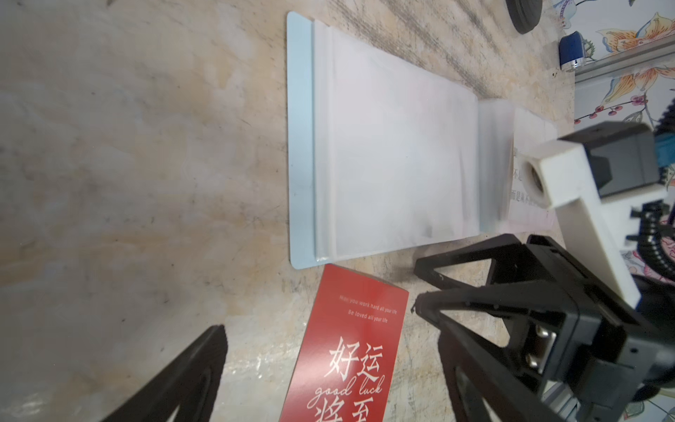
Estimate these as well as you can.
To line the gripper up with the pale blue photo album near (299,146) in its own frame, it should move 0.02 meters left and 0.05 meters up.
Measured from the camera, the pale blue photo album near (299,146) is 0.14 meters away.
